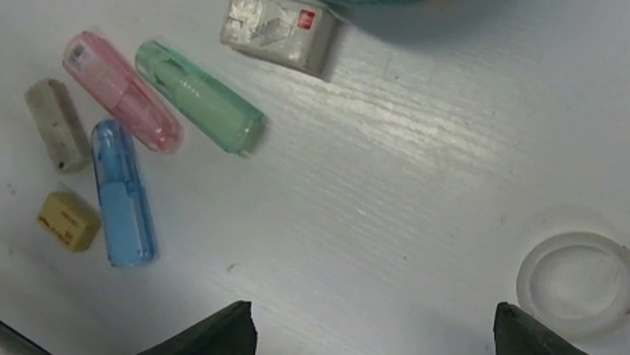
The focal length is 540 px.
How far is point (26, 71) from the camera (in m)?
0.325
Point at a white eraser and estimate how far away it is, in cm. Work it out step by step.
Position in the image: (274, 27)
Endpoints: (228, 14), (329, 43)
Size in the image = sqrt((329 - 228)**2 + (43 - 14)**2) = 105 px
Real size ~ 5.4 cm
Depth = focal length * real size / size in the image = 540 * 5.4 / 105 = 27.8 cm
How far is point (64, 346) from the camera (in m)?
0.331
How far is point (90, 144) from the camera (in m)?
0.317
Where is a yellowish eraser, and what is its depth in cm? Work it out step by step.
Position in the image: (65, 216)
Endpoints: (47, 199), (92, 239)
Size in the image = sqrt((92 - 47)**2 + (239 - 199)**2) = 60 px
Real size ~ 3.5 cm
Depth = focal length * real size / size in the image = 540 * 3.5 / 60 = 31.5 cm
